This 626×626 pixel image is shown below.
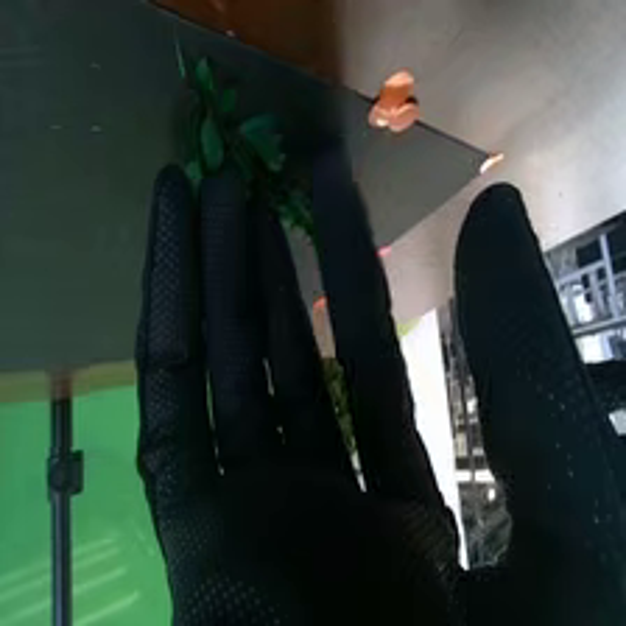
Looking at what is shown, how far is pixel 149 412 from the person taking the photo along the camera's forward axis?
0.087 metres

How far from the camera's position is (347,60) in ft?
0.354

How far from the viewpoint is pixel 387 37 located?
0.105 m

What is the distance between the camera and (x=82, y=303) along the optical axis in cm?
19.9

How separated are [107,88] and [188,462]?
2.66 inches

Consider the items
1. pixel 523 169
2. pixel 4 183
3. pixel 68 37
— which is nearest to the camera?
pixel 68 37

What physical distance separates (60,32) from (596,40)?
7.45 inches

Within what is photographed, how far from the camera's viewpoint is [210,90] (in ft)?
0.332

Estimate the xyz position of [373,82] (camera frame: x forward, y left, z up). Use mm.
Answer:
(119, -22, 49)

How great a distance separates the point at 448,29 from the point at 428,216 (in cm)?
12.6

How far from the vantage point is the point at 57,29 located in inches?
3.11

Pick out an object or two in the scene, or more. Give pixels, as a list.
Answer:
- leafy green sprig [213,141]

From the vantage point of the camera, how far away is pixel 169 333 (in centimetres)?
8.8

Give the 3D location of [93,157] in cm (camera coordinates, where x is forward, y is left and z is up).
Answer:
(11.3, 8.0, 3.1)

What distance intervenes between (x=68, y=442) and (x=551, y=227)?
1.910 feet

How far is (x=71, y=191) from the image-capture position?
4.84 inches

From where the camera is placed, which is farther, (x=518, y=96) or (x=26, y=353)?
(x=26, y=353)

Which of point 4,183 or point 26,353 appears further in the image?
point 26,353
